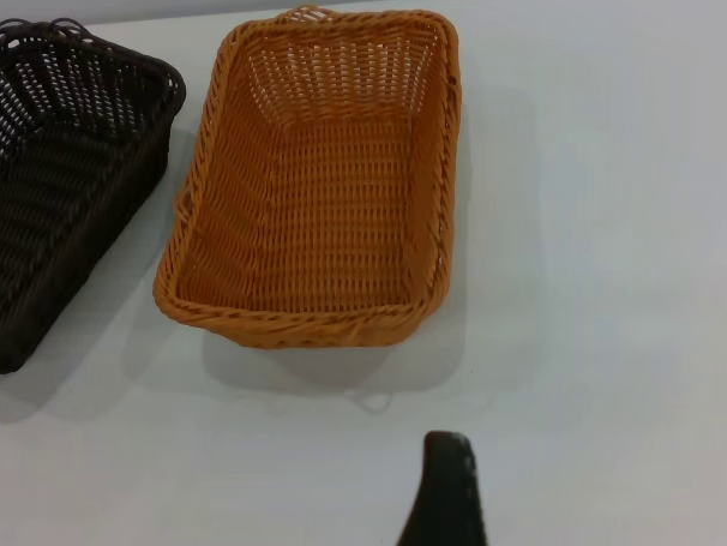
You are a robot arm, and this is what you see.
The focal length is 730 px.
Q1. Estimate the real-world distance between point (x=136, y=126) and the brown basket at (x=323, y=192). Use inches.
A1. 6.9 inches.

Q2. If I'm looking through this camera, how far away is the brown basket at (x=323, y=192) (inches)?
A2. 23.1 inches.

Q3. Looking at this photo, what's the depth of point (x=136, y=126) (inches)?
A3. 24.6 inches.

